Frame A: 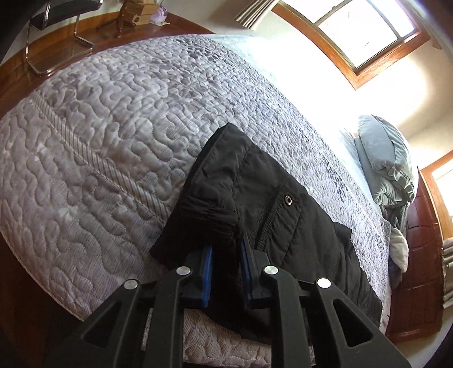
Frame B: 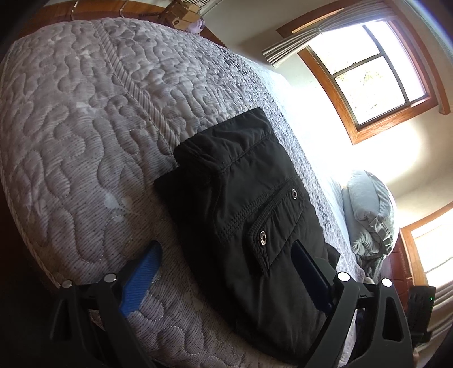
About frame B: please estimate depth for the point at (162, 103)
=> Close to 15.3 cm.
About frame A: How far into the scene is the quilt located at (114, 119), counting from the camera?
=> 16.2 cm from the camera.
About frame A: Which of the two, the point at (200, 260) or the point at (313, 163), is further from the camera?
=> It's the point at (313, 163).
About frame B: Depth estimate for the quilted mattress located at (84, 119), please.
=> Maybe 9.1 cm.
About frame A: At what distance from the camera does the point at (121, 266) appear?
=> Looks like 12.5 cm.
